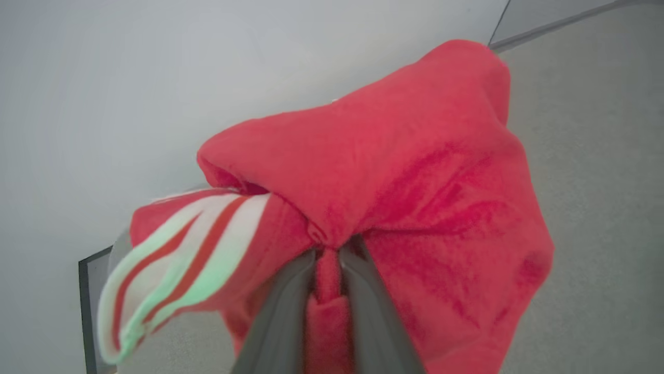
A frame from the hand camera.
Input: Say the depth of point column 171, row 338. I need it in m.
Output: 0.331 m
Input: Say the depth of point column 600, row 198. I need it in m.
Output: 0.311 m
Input: Say the depth of point column 591, row 167. I need it in m.
Output: 0.328 m
